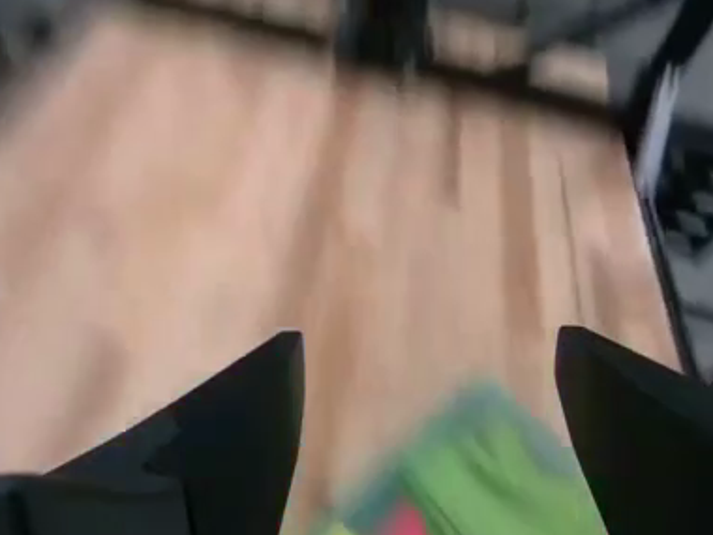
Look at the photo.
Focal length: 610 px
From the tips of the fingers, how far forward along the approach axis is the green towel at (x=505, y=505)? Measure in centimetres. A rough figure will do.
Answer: The approach-axis offset between the TCP and the green towel at (x=505, y=505) is 23 centimetres.
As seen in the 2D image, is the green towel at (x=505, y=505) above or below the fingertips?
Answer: The green towel at (x=505, y=505) appears below the fingertips in the 2D image.
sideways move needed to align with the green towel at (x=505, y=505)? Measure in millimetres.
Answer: Laterally, the green towel at (x=505, y=505) lies away from the gripper tips by 79 millimetres to the right.
